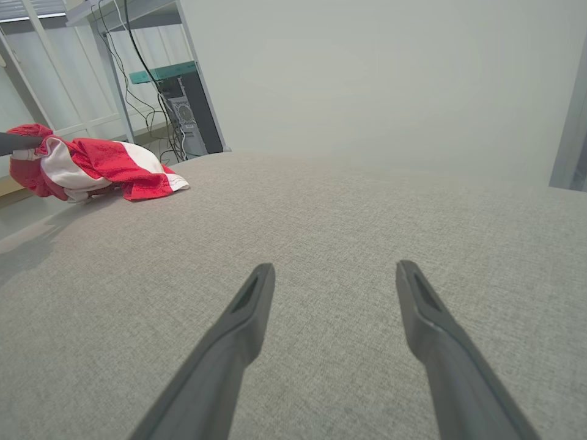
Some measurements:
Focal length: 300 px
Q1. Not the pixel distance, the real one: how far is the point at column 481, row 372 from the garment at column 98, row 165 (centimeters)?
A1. approximately 46.3 centimetres

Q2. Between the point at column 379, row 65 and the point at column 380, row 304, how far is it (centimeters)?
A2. approximately 56.5 centimetres

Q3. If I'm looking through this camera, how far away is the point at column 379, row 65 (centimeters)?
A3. approximately 59.0 centimetres

